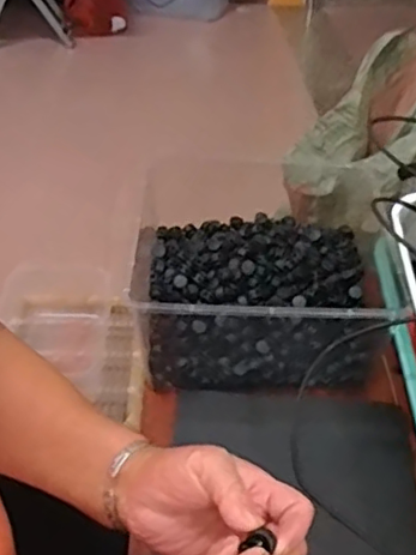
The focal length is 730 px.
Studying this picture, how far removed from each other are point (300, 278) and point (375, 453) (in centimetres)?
21.9

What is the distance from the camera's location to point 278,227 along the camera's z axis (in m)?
0.937

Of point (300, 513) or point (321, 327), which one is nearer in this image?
point (300, 513)

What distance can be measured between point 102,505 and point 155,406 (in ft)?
1.045

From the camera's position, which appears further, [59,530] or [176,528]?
[59,530]

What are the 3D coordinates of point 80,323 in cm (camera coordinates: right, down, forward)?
(-20.4, 7.4, 119.4)

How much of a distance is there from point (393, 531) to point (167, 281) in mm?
375

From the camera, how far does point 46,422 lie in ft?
1.769

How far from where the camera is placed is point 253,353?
2.634ft

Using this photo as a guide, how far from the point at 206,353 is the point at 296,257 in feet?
0.528

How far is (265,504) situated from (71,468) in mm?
146

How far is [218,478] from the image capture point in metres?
0.448

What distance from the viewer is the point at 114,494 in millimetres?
493

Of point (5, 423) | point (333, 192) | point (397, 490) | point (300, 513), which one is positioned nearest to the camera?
point (300, 513)

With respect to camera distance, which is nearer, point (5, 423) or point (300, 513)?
point (300, 513)

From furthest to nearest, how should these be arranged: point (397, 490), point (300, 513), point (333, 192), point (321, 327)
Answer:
point (333, 192) → point (321, 327) → point (397, 490) → point (300, 513)

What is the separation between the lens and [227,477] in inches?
17.66

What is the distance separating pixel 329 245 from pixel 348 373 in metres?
0.162

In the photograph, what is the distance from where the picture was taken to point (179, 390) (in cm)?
81.5

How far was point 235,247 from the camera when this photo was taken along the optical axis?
0.878 m

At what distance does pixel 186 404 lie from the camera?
81.1cm

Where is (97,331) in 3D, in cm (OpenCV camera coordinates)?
(-17.2, 8.5, 115.6)

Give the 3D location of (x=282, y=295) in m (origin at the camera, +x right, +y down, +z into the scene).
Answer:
(0.087, 0.021, 0.847)
